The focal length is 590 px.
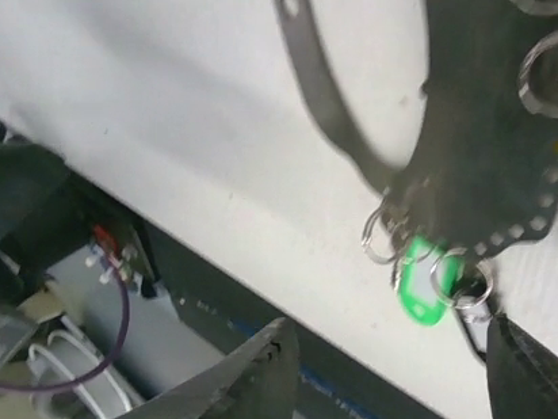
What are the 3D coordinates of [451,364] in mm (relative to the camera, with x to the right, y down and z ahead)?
(78, 71, 255)

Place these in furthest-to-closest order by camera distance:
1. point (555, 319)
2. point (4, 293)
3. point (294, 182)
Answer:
point (4, 293) > point (294, 182) > point (555, 319)

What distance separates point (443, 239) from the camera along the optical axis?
0.208m

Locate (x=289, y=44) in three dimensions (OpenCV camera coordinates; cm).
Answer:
(0.5, -6.1, 22.5)

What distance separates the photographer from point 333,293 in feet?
0.990

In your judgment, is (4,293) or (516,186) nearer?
(516,186)

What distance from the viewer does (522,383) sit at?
99 mm

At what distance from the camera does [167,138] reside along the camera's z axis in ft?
1.144

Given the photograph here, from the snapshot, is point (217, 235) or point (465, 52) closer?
point (465, 52)

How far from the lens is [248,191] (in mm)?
311

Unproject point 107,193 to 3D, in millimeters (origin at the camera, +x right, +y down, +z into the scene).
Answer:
(-127, -11, 482)

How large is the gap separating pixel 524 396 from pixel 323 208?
6.95 inches

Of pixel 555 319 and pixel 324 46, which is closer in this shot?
pixel 555 319

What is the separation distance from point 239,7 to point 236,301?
223mm

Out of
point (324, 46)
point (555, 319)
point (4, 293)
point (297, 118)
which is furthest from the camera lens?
point (4, 293)

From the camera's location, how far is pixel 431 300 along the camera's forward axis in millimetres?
232

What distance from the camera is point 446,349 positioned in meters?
0.252

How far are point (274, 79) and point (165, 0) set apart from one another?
67 millimetres

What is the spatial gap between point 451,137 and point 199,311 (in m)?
0.333

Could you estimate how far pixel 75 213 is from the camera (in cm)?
52.8

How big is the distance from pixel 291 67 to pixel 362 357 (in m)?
0.165

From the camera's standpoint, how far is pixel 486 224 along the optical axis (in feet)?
0.616

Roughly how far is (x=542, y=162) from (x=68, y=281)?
71.2cm
